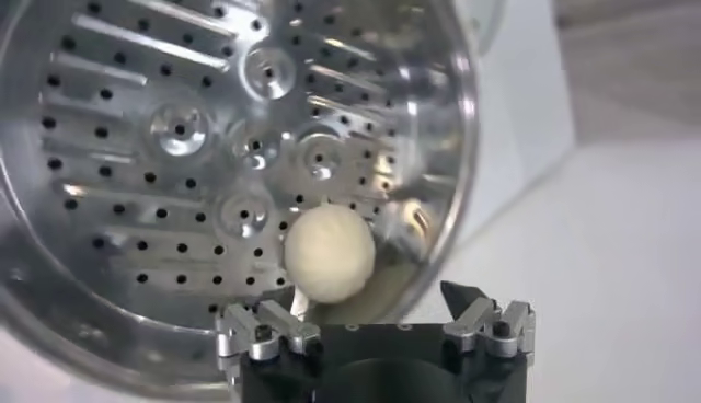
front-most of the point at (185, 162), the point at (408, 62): the point at (185, 162)
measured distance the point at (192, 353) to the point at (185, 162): 0.127 m
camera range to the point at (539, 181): 0.647 m
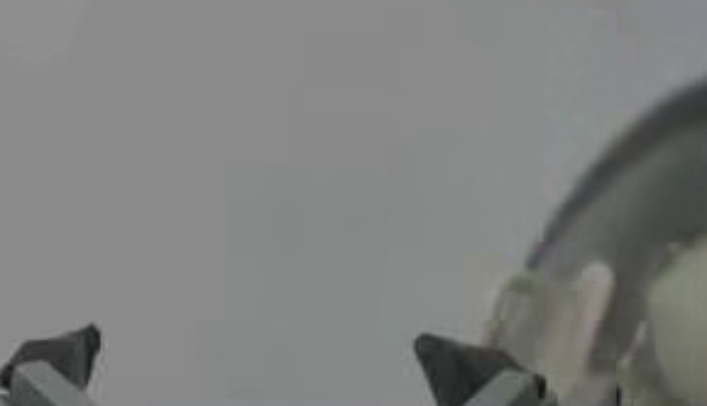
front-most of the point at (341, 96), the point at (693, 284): the point at (693, 284)
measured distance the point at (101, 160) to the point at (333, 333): 0.231 m
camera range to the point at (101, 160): 0.625 m
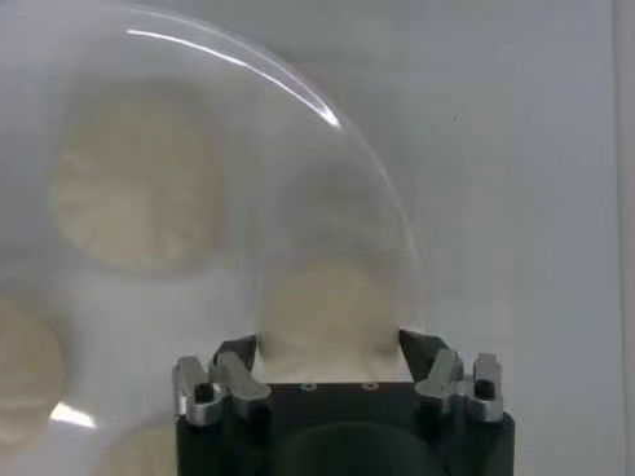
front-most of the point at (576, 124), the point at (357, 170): the point at (357, 170)
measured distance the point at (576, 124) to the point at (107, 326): 0.345 m
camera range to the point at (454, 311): 0.287 m
